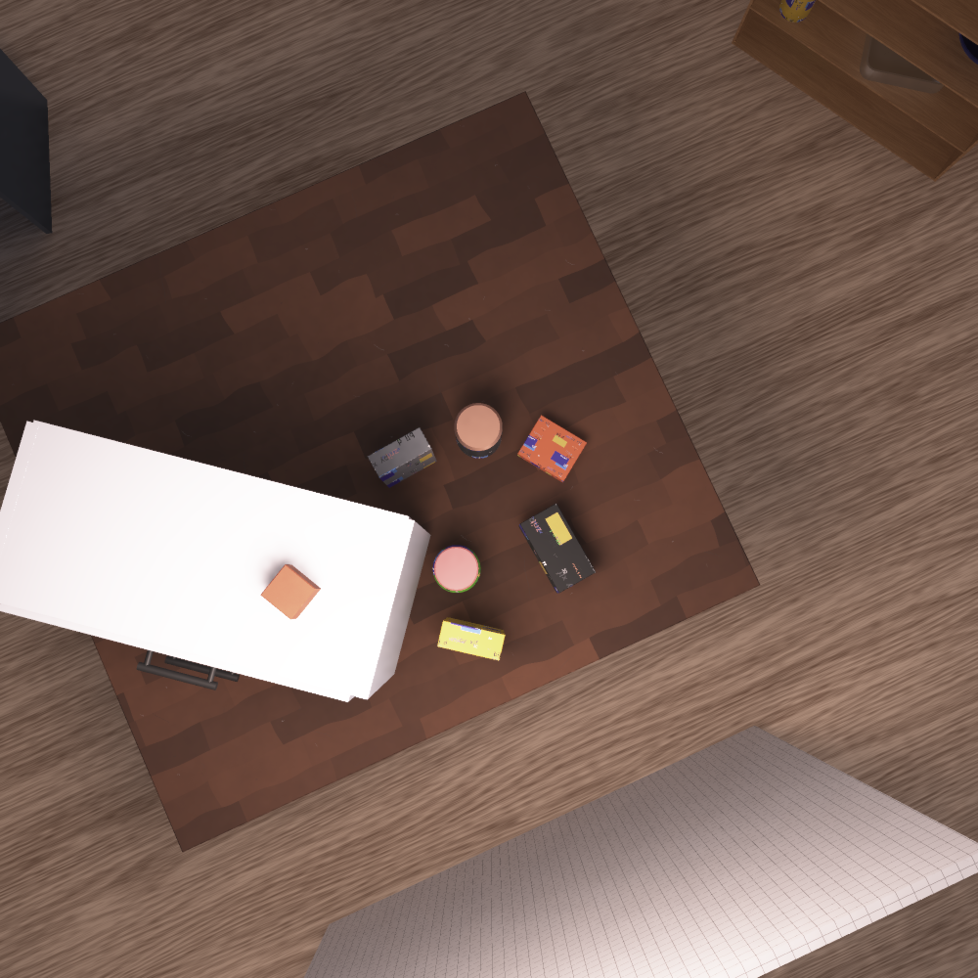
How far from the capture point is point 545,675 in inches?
70.10

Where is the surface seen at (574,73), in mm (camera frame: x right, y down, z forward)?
(200, -968, 2603)

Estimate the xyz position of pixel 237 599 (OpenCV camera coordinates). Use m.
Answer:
(-0.315, 0.138, 1.396)

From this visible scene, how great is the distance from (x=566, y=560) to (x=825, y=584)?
1009 mm

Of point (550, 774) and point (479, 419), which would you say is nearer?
point (479, 419)

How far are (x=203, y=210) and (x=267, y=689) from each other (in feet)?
4.215

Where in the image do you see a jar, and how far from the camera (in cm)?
(457,568), 167.8 cm

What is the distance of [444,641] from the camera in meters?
1.609

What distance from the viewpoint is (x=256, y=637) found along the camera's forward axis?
4.565 ft

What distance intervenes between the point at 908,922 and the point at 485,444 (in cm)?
155.5

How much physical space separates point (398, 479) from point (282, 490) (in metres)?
0.383

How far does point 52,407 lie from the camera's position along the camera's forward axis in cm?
181.7

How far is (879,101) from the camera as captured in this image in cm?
259.1

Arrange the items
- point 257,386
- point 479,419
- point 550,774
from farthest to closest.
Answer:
1. point 550,774
2. point 257,386
3. point 479,419

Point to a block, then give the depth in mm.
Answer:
(290, 592), 1349 mm

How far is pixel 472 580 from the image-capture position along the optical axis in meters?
1.676

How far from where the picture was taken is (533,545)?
5.660ft

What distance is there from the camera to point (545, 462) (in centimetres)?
178.3

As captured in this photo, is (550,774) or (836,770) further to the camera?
(550,774)
